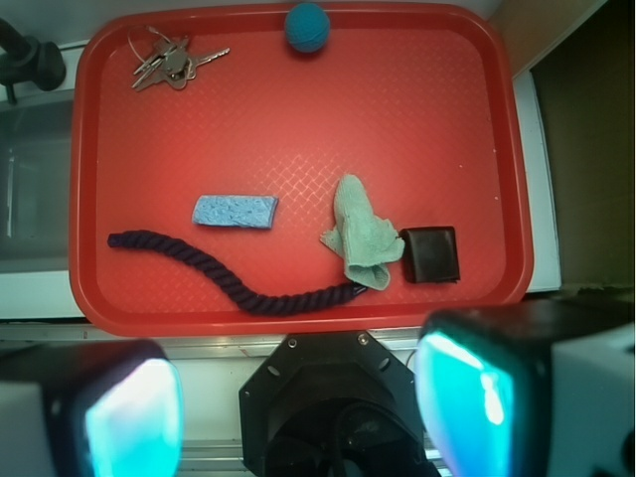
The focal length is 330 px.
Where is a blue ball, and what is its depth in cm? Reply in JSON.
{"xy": [308, 20], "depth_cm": 29.6}
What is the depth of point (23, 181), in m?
0.318
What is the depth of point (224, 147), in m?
0.313
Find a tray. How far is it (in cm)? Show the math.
Location: (402, 104)
Endpoints: (72, 176), (522, 160)
Size in pixels = √((522 − 72)² + (176 − 160)²) = 450 px
True size ≈ 42.8 cm
Distance from the camera = focal length × true size / size in pixels = 330 × 42.8 / 450 = 31.4 cm
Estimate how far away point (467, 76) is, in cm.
32.4
